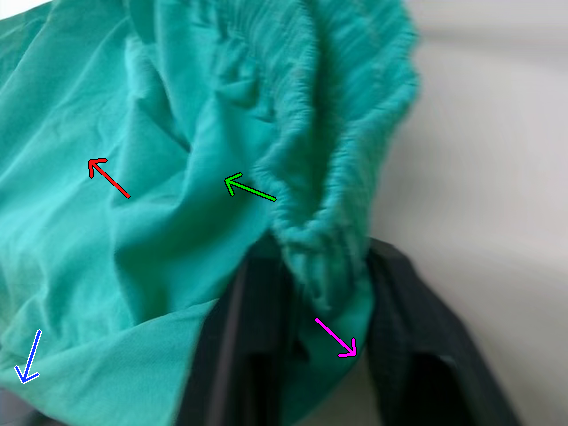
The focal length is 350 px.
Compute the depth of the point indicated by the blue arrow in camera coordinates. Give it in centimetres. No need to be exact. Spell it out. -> Ten centimetres
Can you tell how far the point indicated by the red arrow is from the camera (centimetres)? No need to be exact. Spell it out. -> Fifteen centimetres
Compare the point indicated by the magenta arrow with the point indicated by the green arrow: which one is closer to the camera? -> The point indicated by the magenta arrow
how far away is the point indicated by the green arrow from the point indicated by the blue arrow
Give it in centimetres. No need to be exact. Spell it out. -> Eight centimetres
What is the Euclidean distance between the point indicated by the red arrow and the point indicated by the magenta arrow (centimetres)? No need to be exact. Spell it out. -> Thirteen centimetres
